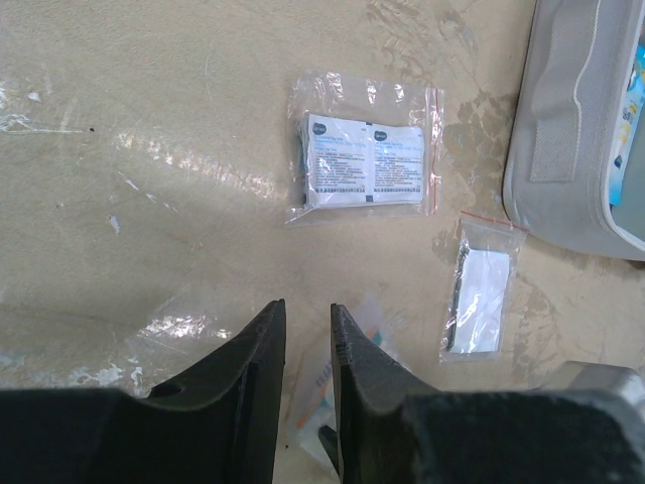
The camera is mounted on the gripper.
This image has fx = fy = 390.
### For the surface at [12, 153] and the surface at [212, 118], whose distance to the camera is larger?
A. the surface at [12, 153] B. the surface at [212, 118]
B. the surface at [212, 118]

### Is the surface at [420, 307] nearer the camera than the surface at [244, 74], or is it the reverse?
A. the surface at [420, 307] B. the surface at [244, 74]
B. the surface at [244, 74]

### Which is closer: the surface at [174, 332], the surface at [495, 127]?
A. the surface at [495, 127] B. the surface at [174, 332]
B. the surface at [174, 332]

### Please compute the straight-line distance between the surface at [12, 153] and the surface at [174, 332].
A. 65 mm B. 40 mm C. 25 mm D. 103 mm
D. 103 mm

